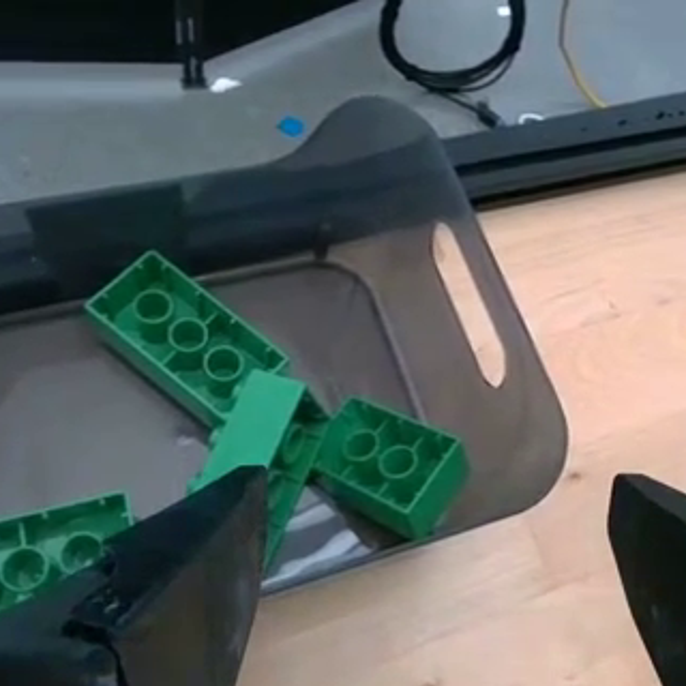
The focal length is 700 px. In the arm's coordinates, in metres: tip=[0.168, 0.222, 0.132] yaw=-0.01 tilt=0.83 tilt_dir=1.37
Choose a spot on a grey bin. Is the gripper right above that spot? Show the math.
Grey bin: at (515, 408)
Spot straight below the gripper: (331, 632)
Error right in the picture ≈ 0.045 m
Error up in the picture ≈ 0.056 m
Picture right, in the arm's axes = (cos(yaw), sin(yaw)) = (cos(-0.01), sin(-0.01)) = (1.000, -0.010)
Picture up, in the arm's axes = (-sin(yaw), cos(yaw)) = (0.010, 1.000)
Move = error right · picture right + error up · picture up = 0.045 · (1.000, -0.010) + 0.056 · (0.010, 1.000) = (0.046, 0.056) m
New position = tip + move = (0.168, 0.222) + (0.046, 0.056) = (0.214, 0.278) m
Length of the move = √(0.046² + 0.056²) = 0.072 m
Lined up (within 0.02 m)? 0.072 ≥ 0.02, so no
